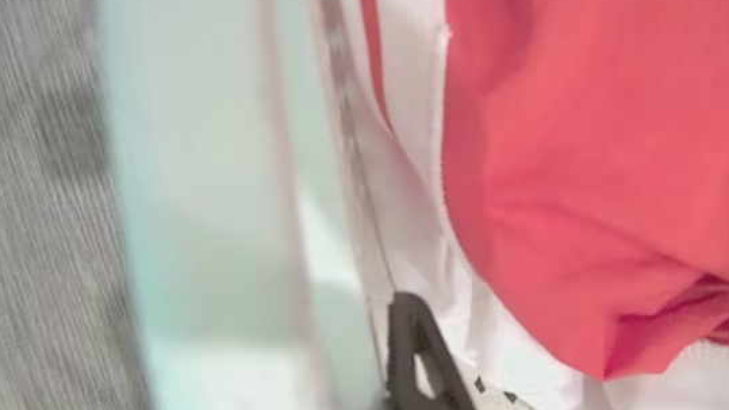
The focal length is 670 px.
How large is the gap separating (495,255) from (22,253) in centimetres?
34.2

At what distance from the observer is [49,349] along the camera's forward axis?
1.314ft

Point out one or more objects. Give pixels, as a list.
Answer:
- white handle [196, 238]

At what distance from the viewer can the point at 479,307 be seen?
5.53 inches

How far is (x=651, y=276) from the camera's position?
0.453 ft

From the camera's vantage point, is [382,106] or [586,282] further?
[586,282]

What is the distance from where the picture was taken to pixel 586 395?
16.2 centimetres

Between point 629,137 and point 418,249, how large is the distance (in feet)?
0.147

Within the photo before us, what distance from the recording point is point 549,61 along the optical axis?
11.3 centimetres

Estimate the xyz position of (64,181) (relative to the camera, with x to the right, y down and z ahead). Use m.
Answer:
(-0.170, -0.013, 0.381)

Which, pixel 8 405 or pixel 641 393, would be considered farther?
pixel 8 405

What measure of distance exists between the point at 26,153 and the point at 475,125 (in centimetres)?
33.4

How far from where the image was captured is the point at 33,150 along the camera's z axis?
37.5cm

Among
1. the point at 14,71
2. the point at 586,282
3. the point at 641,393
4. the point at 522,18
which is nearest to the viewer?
the point at 522,18

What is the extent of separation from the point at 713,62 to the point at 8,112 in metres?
0.360

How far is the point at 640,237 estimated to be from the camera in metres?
0.130

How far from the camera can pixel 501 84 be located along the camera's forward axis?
11.1 centimetres

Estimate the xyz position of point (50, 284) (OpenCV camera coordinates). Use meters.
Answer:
(-0.185, 0.047, 0.393)
